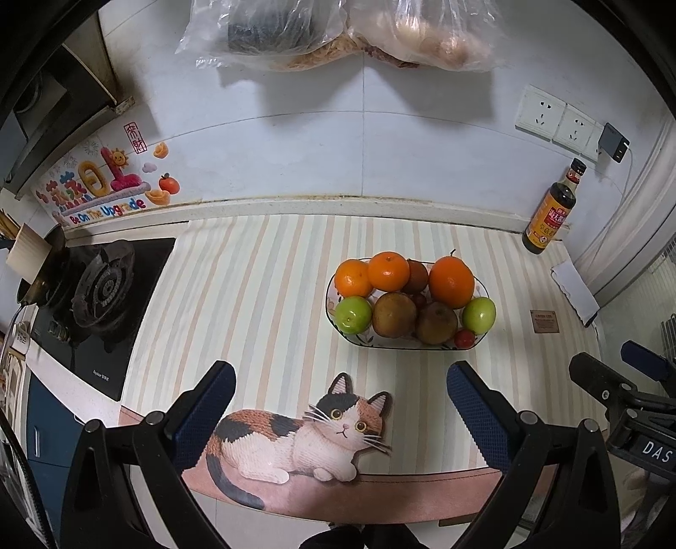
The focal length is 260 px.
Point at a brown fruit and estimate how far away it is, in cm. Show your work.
Location: (395, 313)
Endpoints: (390, 337), (398, 293)
Size in the image = √((398 − 390)² + (337 − 293)²) = 45 px
True size ≈ 6.2 cm
Depth = focal length × true size ÷ size in the image = 260 × 6.2 ÷ 45 = 35.8 cm
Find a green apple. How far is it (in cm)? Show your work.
Location: (350, 315)
Endpoints: (333, 315), (371, 315)
Size in the image = 371 − 333 = 38 px
True size ≈ 5.1 cm
Depth = focal length × true size ÷ size in the image = 260 × 5.1 ÷ 38 = 34.9 cm
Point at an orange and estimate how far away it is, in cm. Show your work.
Location: (388, 269)
Endpoints: (368, 271), (410, 271)
Size in the image = 410 − 368 = 42 px
True size ≈ 5.9 cm
Depth = focal length × true size ÷ size in the image = 260 × 5.9 ÷ 42 = 36.5 cm
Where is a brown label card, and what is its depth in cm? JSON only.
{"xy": [545, 323], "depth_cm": 38.3}
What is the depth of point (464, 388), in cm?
9.2
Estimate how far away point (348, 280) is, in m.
0.38
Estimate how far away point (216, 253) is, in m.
0.49
